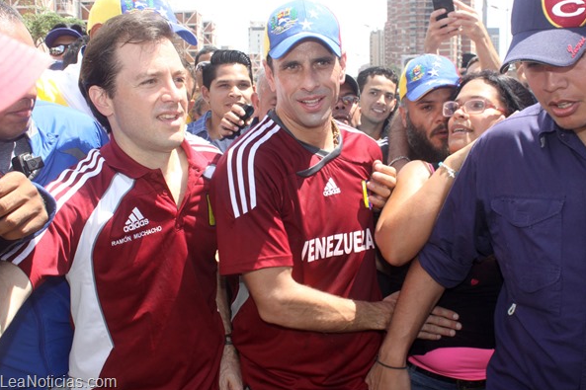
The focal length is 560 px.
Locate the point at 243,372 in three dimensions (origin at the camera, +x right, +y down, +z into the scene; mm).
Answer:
(-231, 831, 2609)

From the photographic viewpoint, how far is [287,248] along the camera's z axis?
2334mm

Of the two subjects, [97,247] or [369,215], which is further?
[369,215]

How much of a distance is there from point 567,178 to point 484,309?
923mm

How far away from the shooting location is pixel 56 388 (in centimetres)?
240

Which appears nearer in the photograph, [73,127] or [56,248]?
[56,248]

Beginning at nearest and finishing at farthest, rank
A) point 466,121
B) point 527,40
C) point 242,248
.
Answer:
point 527,40, point 242,248, point 466,121

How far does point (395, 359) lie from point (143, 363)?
1.09 m

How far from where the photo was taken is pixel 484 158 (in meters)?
2.20

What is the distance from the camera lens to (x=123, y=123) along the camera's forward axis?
2.41 m

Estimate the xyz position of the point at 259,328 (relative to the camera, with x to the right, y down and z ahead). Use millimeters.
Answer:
(-153, 609, 2548)

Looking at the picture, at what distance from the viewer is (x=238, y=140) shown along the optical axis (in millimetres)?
2508

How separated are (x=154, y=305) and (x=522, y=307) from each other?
4.76 ft

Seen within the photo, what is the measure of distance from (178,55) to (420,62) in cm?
174

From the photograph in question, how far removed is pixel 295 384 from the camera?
2.48m

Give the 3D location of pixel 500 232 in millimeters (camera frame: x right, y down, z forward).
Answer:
(804, 145, 2161)

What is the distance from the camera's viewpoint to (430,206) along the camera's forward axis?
239 cm

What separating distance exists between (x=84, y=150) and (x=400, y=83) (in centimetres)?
212

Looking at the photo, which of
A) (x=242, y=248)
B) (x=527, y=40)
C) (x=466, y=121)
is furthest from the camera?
(x=466, y=121)

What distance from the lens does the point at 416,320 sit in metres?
2.48

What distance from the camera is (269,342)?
8.32 feet

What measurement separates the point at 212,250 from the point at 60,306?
2.23 ft
